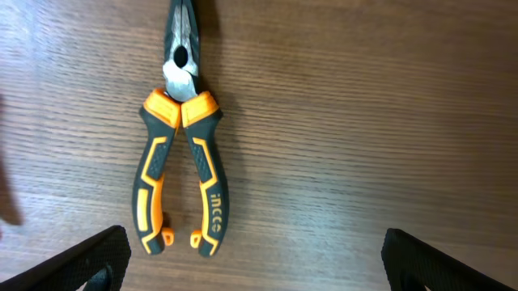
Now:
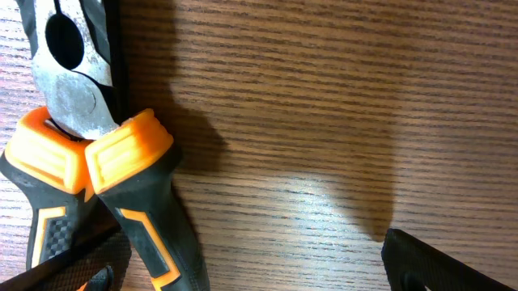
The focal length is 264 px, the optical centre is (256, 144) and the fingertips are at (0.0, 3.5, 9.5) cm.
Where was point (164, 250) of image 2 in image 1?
[211, 164]
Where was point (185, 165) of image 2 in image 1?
[222, 123]
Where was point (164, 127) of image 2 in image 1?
[215, 100]
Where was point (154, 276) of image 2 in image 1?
[203, 181]
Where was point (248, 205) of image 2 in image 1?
[255, 149]
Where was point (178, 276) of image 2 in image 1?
[216, 181]
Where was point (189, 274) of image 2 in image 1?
[221, 183]
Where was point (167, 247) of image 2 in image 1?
[213, 163]
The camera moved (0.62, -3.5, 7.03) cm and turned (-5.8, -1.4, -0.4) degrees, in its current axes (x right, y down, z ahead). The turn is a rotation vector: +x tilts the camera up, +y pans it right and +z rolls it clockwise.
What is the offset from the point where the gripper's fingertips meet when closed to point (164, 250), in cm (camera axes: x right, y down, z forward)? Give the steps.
Match in image 1: (211, 164)
Lens distortion: small
With the camera's turn undone = (211, 164) rotated by (5.8, 1.4, 0.4) degrees = (218, 137)
Disparity in y = 137 − 250 = -113 px
Pixels from centre = 137 − 144 = -7 px
Depth = (focal length × move down − pixels from centre × move ahead) / disparity = (264 × (-3.5) − (-7) × 7.03) / (-113) = (-924 − (-49.21)) / (-113) = -874.79 / (-113) = 7.7 cm
Right of the camera = (x − centre x) × depth / focal length = (164 − 256) × 7.7 / 264 = -2.7 cm
Down from the camera = (y − centre y) × depth / focal length = (250 − 144) × 7.7 / 264 = 3.1 cm
Offset = (right, down, depth) − fingertips = (-2.7, 3.1, 7.7) − (0.0, 3.5, 9.5) = (-2.7, -0.4, -1.8) cm
Is that point where the fingertips would close? maybe
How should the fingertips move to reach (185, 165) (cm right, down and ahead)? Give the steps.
Match in image 1: (222, 123)
Lens distortion: small
With the camera's turn undone = (222, 123) rotated by (5.8, 1.4, 0.4) degrees = (228, 96)
Disparity in y = 96 − 165 = -69 px
Pixels from centre = 96 − 144 = -48 px
Depth = (focal length × move down − pixels from centre × move ahead) / disparity = (264 × (-3.5) − (-48) × 7.03) / (-69) = (-924 − (-337.44)) / (-69) = -586.56 / (-69) = 8.5 cm
Right of the camera = (x − centre x) × depth / focal length = (185 − 256) × 8.5 / 264 = -2.3 cm
Down from the camera = (y − centre y) × depth / focal length = (165 − 144) × 8.5 / 264 = 0.7 cm
Offset = (right, down, depth) − fingertips = (-2.3, 0.7, 8.5) − (0.0, 3.5, 9.5) = (-2.3, -2.8, -1.0) cm
Is that point where the fingertips would close? no
